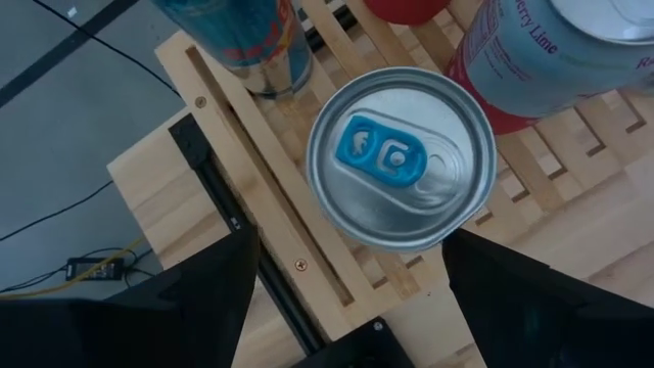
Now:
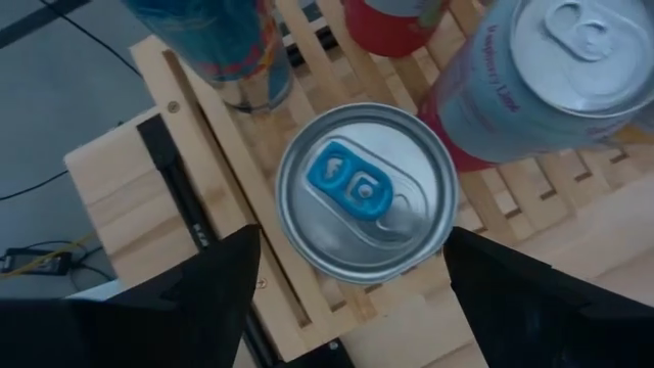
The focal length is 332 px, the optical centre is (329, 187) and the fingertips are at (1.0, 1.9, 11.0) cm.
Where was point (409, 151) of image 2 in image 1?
[438, 111]
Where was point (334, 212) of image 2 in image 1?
[369, 185]
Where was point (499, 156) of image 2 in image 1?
[538, 109]
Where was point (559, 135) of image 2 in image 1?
[606, 72]
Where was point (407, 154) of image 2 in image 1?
[436, 114]
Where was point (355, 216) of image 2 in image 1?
[390, 185]
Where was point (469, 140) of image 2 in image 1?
[503, 96]
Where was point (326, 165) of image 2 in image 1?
[353, 140]
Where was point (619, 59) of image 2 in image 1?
out of view
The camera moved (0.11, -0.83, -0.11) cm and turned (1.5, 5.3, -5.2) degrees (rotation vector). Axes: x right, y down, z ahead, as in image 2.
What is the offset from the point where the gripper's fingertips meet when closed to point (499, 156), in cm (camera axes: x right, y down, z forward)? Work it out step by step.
Match in image 1: (538, 109)
Lens distortion: small, but the parallax is too slight for a reliable depth
Depth: about 16.1 cm
Right of the camera = (x - centre x) * depth / focal length = (499 - 329) * 16.1 / 332 = 8.2 cm
Down from the camera = (y - centre y) * depth / focal length = (156 - 187) * 16.1 / 332 = -1.5 cm
Offset = (right, down, depth) - fingertips = (8.2, -1.5, 16.1) - (1.0, 1.9, 11.0) = (7.2, -3.4, 5.1) cm
Is that point where the fingertips would close? no
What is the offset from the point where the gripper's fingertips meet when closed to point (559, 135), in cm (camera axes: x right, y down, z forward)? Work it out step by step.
Match in image 1: (606, 72)
Lens distortion: small
With the camera's turn undone = (606, 72) rotated by (-1.5, -5.3, 5.2) degrees = (564, 111)
Shift in y = 111 - 135 = -24 px
Pixels from centre = 111 - 187 = -76 px
Depth = (focal length * move down - pixels from centre * move ahead) / shift = (332 * (-0.83) - (-76) * (-0.11)) / (-24) = (-275.56 - 8.36) / (-24) = -283.92 / (-24) = 11.8 cm
Right of the camera = (x - centre x) * depth / focal length = (559 - 329) * 11.8 / 332 = 8.2 cm
Down from the camera = (y - centre y) * depth / focal length = (135 - 187) * 11.8 / 332 = -1.8 cm
Offset = (right, down, depth) - fingertips = (8.2, -1.8, 11.8) - (1.0, 1.9, 11.0) = (7.2, -3.7, 0.8) cm
Is that point where the fingertips would close? no
